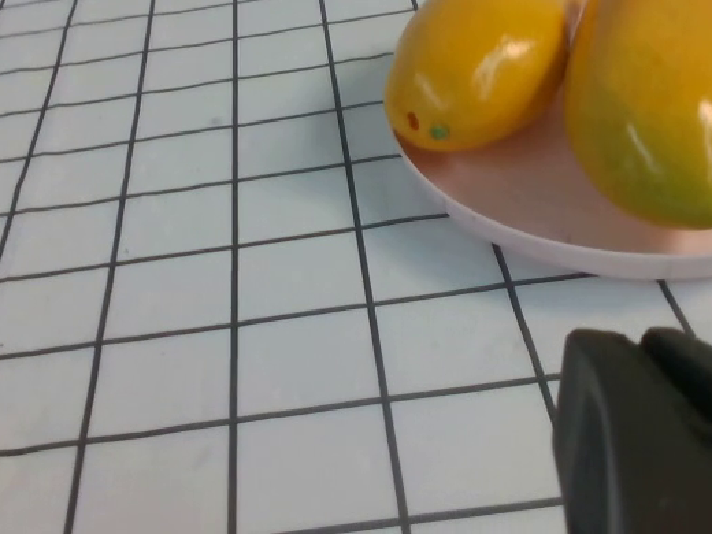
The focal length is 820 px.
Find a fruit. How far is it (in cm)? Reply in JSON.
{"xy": [479, 62], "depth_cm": 29.7}
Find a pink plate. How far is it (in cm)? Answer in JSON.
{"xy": [519, 192], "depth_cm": 31.6}
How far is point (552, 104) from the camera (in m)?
0.346
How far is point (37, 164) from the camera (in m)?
0.384
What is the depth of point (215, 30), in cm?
45.1
